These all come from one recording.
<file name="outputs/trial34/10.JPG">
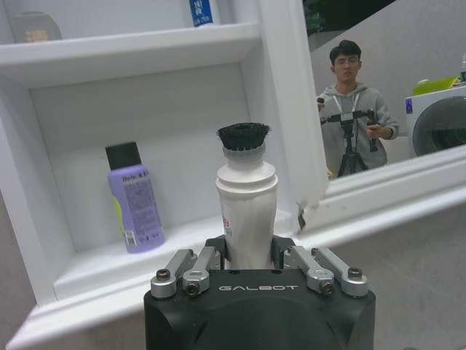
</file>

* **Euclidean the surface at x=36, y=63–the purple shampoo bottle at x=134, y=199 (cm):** 15
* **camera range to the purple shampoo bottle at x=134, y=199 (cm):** 30
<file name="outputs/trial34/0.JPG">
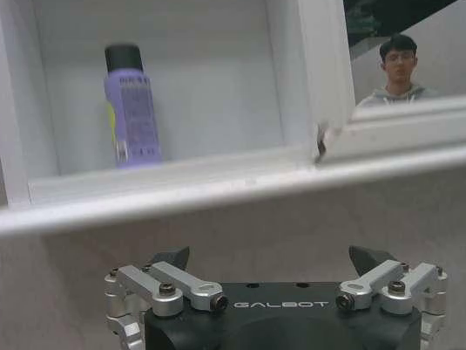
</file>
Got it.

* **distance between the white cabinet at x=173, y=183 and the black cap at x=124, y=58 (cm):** 13
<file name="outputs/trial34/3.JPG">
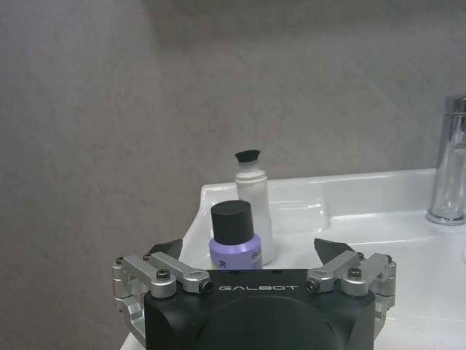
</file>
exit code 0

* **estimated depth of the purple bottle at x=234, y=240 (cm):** 23
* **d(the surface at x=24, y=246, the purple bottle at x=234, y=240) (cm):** 58
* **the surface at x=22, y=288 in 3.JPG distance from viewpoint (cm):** 63
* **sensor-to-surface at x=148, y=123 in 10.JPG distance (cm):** 36
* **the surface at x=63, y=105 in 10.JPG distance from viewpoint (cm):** 32
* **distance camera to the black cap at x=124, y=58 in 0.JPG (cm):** 34
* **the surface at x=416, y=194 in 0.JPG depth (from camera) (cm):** 47
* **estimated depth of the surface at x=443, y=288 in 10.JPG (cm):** 55
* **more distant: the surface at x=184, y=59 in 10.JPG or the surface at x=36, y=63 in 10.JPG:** surface at x=184, y=59 in 10.JPG
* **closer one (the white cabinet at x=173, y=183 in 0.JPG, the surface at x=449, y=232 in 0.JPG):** white cabinet at x=173, y=183 in 0.JPG
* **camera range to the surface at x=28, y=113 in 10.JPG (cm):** 29
